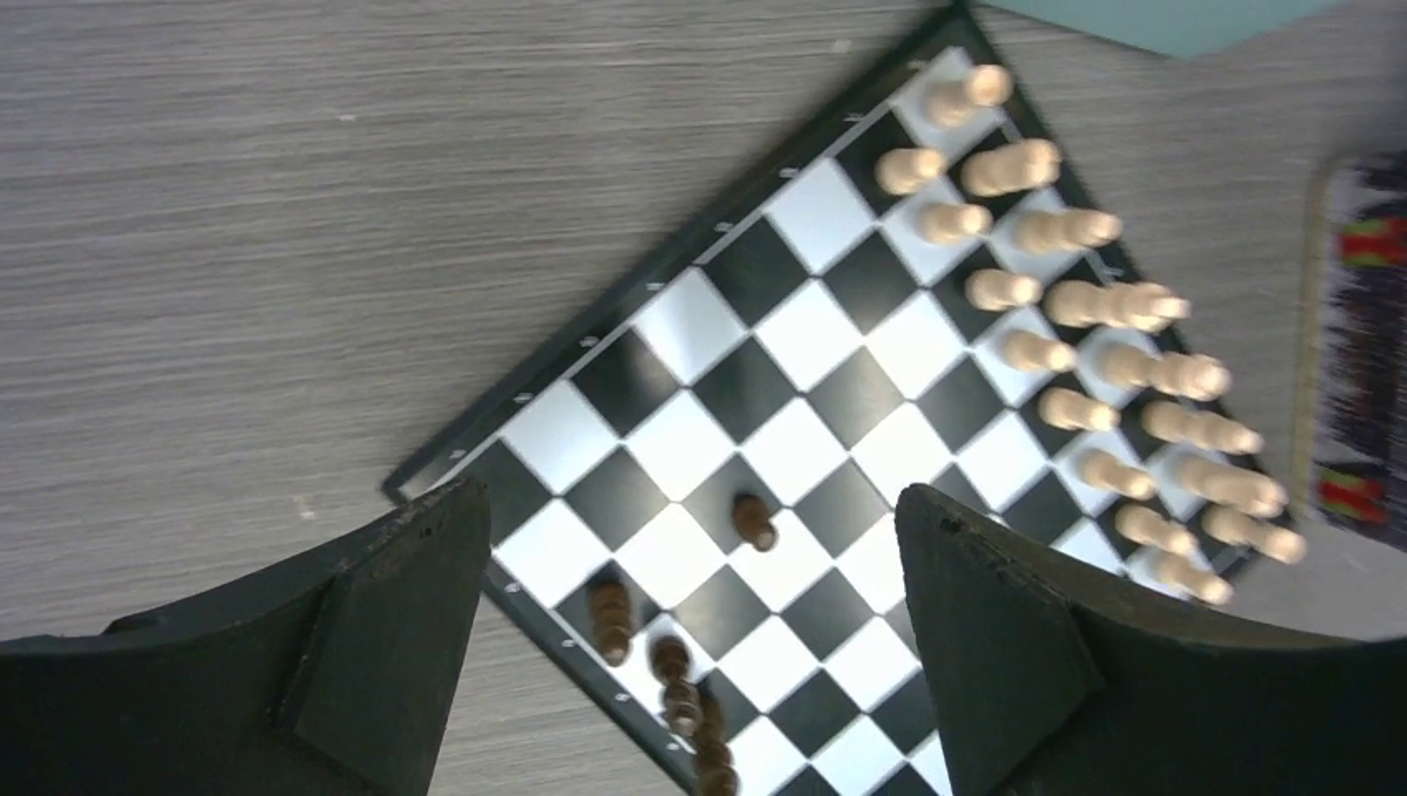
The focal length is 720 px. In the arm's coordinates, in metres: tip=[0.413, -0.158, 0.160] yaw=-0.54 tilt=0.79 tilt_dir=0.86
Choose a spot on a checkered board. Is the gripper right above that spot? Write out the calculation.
Checkered board: pixel (778, 372)
Where the gripper would land: (640, 417)
Offset right in the image ~ 0.053 m
Offset up in the image ~ 0.017 m
Image right, in the arm's axes = (cos(yaw), sin(yaw)) = (cos(-0.54), sin(-0.54)) = (0.858, -0.514)
Image up, in the arm's axes = (-sin(yaw), cos(yaw)) = (0.514, 0.858)
Move = offset right * image right + offset up * image up = 0.053 * (0.858, -0.514) + 0.017 * (0.514, 0.858) = (0.054, -0.013) m
Goal = tip + move = (0.413, -0.158) + (0.054, -0.013) = (0.467, -0.171) m
Distance to move = sqrt(0.054**2 + (-0.013)**2) = 0.056 m
Lined up (within 0.02 m)? 0.056 >= 0.02, so no
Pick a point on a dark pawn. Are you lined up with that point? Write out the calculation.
Dark pawn: pixel (754, 529)
Where the gripper would land: (640, 417)
Offset right in the image ~ 0.040 m
Offset up in the image ~ -0.040 m
Image right, in the arm's axes = (cos(yaw), sin(yaw)) = (cos(-0.54), sin(-0.54)) = (0.858, -0.514)
Image up, in the arm's axes = (-sin(yaw), cos(yaw)) = (0.514, 0.858)
Move = offset right * image right + offset up * image up = 0.040 * (0.858, -0.514) + (-0.040) * (0.514, 0.858) = (0.014, -0.055) m
Goal = tip + move = (0.413, -0.158) + (0.014, -0.055) = (0.427, -0.213) m
Distance to move = sqrt(0.014**2 + (-0.055)**2) = 0.057 m
Lined up (within 0.02 m)? 0.057 >= 0.02, so no
